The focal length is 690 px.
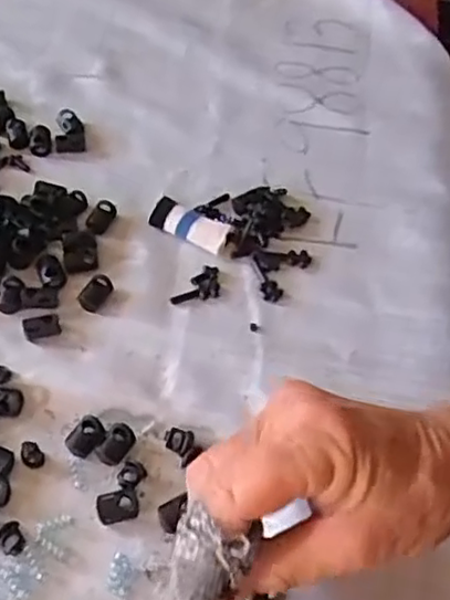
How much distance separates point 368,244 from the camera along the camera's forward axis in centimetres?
41.1

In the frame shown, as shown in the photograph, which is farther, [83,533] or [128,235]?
[128,235]

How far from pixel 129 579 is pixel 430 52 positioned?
1.279 ft

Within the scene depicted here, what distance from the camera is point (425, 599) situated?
30.2cm

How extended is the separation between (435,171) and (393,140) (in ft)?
0.11

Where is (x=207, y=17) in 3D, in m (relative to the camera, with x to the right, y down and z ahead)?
(-0.015, -0.212, 0.525)

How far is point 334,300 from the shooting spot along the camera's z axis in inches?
15.37

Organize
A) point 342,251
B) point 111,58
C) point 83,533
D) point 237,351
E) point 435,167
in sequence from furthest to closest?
point 111,58 → point 435,167 → point 342,251 → point 237,351 → point 83,533

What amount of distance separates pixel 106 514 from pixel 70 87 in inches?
12.11

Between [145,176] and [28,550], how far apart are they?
24.0 cm

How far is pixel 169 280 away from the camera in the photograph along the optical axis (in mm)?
391

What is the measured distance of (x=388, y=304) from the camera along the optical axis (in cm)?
39.0

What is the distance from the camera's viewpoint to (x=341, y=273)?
0.40 m

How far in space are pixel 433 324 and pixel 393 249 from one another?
53mm

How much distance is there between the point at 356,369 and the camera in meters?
0.36

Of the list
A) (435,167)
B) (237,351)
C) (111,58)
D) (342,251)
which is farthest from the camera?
(111,58)

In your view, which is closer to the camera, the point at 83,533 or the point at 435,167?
the point at 83,533

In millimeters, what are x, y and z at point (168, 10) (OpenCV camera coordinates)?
(-44, -219, 527)

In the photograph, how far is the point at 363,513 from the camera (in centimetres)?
24.3

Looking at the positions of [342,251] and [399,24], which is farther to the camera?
[399,24]

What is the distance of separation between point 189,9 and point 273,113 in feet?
0.41

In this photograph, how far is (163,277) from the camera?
1.283 feet

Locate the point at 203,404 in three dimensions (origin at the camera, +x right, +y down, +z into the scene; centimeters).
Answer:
(-1.1, 5.3, 34.7)
